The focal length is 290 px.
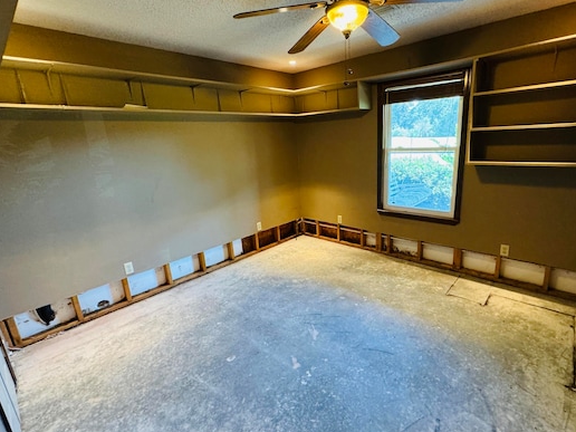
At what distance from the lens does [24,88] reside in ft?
8.34

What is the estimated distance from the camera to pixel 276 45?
3.09 meters

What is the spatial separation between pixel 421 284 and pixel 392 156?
63.9 inches

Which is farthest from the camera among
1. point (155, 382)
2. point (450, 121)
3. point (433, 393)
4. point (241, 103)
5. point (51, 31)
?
point (241, 103)

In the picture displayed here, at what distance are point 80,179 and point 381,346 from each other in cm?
299

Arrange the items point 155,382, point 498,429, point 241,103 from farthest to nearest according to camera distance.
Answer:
1. point 241,103
2. point 155,382
3. point 498,429

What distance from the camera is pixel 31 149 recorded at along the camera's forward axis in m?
2.59

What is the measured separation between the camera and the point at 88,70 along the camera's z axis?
263 centimetres

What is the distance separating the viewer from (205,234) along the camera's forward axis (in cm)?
383

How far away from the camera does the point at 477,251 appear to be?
3107 millimetres

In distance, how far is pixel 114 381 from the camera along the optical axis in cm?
222

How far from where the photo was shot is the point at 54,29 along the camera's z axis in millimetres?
2564

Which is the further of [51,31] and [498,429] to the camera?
[51,31]

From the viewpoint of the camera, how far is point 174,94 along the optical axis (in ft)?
10.9

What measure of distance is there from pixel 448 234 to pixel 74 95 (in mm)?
4002

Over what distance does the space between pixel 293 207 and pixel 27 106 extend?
10.7ft

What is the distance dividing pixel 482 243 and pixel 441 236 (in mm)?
445

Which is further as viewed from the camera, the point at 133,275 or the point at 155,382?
the point at 133,275

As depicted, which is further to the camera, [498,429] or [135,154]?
[135,154]

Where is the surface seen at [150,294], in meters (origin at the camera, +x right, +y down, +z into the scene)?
(-1.51, 0.87, 3.45)

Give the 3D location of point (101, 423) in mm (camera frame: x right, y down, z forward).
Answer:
(-1107, 1249, 1890)

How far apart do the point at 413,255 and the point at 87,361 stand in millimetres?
3554

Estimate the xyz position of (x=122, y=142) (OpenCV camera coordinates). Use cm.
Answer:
(-159, -72, 304)
